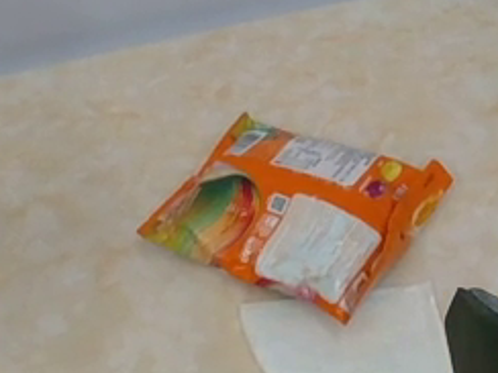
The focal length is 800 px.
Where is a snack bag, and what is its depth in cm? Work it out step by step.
Location: (309, 219)
Edge pixels: (205, 165), (405, 248)
Span in pixels = sqrt((405 - 205)**2 + (248 - 165)**2) = 217 px
True span ~ 14.1 cm
Depth = focal length * true span / span in pixels = 800 * 14.1 / 217 = 52.0 cm
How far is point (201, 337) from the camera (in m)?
0.486
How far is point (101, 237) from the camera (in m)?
0.546
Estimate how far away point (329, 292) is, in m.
0.455
